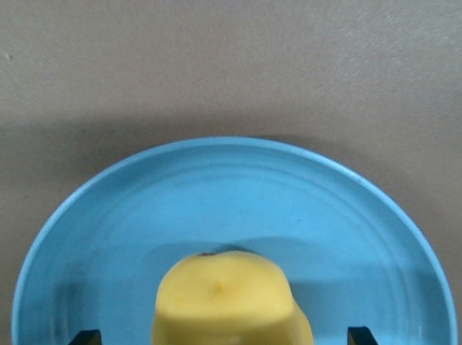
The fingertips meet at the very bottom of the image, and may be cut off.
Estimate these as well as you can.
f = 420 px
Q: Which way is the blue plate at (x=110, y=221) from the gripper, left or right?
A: Left.
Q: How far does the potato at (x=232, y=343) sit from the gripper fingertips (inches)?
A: Around 1.0 in.
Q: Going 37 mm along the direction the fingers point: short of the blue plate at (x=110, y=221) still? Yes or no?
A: No.
